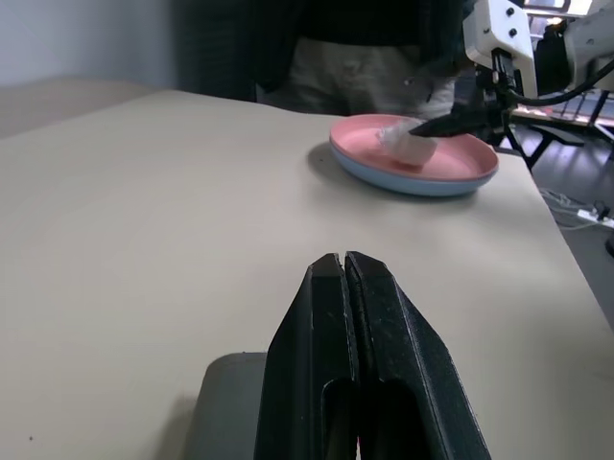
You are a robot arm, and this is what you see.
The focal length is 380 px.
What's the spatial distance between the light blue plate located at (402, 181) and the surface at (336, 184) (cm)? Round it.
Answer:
6 cm
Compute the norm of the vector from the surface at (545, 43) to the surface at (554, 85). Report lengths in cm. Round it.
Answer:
4 cm
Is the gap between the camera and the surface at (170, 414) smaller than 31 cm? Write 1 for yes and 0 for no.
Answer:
1
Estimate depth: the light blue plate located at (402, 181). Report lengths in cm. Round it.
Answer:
36 cm
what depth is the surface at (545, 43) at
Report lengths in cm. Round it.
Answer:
31 cm
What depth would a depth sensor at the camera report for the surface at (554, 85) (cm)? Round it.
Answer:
32 cm
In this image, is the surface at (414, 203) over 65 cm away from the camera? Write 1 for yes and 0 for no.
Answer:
0
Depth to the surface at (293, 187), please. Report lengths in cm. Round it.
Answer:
36 cm
